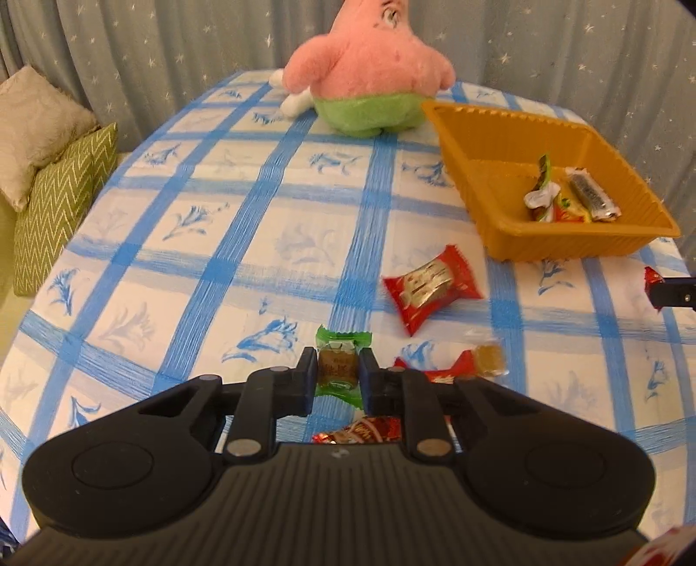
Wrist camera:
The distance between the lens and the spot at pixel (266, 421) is 2.8 inches.
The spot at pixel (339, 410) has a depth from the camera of 7.7 inches.
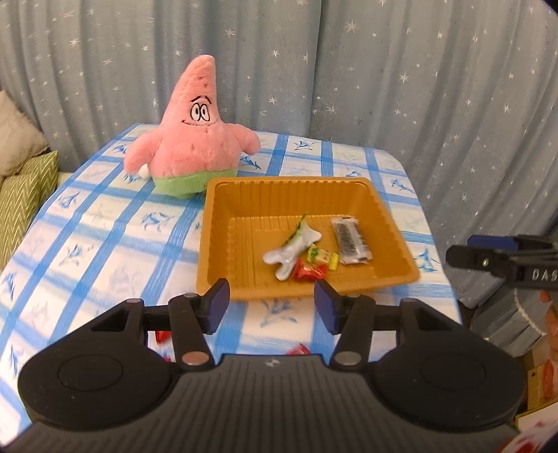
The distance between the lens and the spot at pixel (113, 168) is 20.6 inches.
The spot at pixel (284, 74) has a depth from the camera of 22.1 inches.
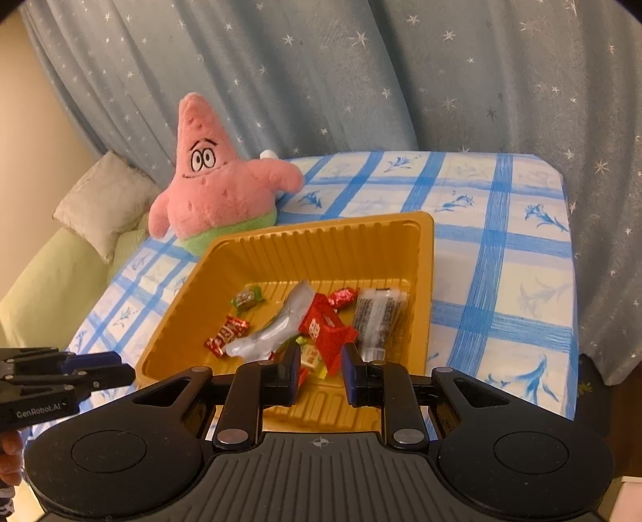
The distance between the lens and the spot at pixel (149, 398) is 2.7 inches.
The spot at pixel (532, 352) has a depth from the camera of 7.9 inches.
